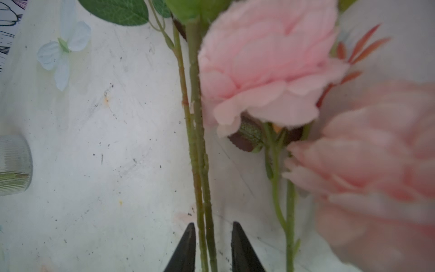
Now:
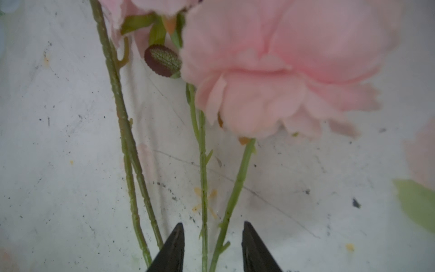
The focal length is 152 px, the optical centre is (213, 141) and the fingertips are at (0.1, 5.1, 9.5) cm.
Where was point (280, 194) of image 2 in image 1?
out of view
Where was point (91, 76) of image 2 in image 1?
[150, 124]
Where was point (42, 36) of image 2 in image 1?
[105, 77]
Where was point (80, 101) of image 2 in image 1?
[136, 145]
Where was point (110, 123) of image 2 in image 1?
[166, 174]
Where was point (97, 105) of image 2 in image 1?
[154, 153]
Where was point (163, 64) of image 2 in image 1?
[244, 137]
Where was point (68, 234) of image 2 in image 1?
[109, 271]
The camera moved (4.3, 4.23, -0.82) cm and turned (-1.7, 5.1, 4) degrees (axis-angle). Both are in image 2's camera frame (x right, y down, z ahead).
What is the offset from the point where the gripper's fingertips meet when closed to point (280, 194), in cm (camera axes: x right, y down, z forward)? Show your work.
Match in image 1: out of view, so can't triangulate
Estimated depth ≈ 10.3 cm
Right of the camera ≈ 4.6 cm
Down from the camera ≈ 3.3 cm
Offset = (right, down, depth) − fingertips = (4.6, 3.3, 10.3) − (0.1, 5.1, 9.5) = (4.5, -1.8, 0.8) cm
Would closing now pinch that exact spot? no
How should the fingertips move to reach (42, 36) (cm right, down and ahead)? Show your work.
Match in image 1: (105, 77)
Lens distortion: small
Corrected for the turn = (105, 77) rotated by (1.7, -5.1, -4) degrees = (77, 76)
Parallax in y = 76 − 36 = 40 px
Pixels from centre = 76 − 141 = -65 px
Depth = (focal length × move down − pixels from centre × move ahead) ÷ parallax = (152 × 4.23 − (-65) × (-0.82)) ÷ 40 = (642.96 − 53.3) ÷ 40 = 589.66 ÷ 40 = 14.7 cm
Right of the camera ≈ -16.5 cm
Down from the camera ≈ -9.5 cm
Offset = (right, down, depth) − fingertips = (-16.5, -9.5, 14.7) − (0.1, 5.1, 9.5) = (-16.6, -14.6, 5.2) cm
Would closing now pinch that exact spot? no
